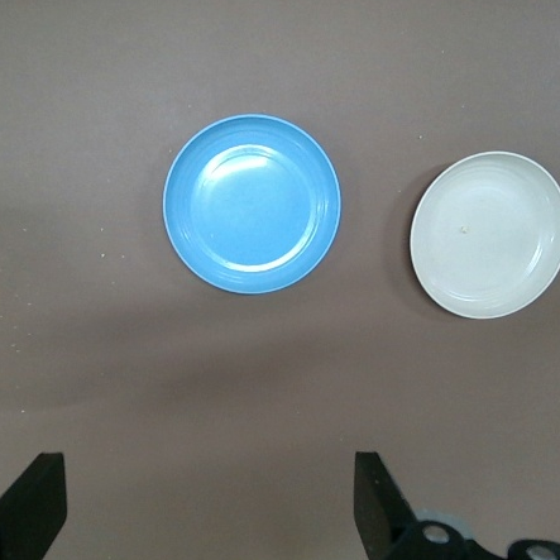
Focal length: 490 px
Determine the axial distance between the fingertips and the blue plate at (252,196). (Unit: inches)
16 in more.

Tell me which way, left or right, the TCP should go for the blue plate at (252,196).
Hmm, right.

